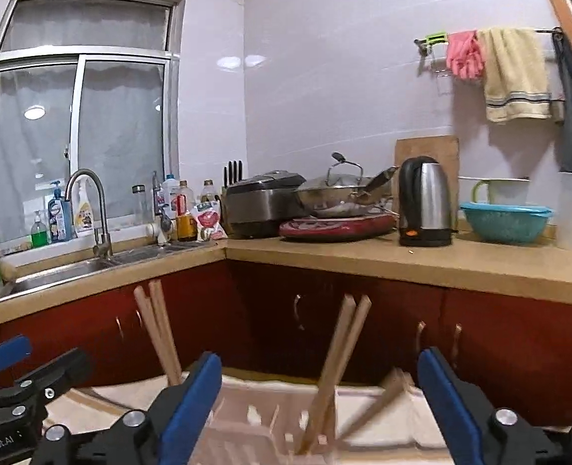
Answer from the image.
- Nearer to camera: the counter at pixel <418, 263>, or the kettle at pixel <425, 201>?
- The counter
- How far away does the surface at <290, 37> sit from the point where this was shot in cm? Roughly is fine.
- 147 centimetres
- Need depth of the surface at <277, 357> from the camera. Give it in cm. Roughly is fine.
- 94 centimetres
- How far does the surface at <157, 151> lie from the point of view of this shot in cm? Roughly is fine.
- 160 centimetres
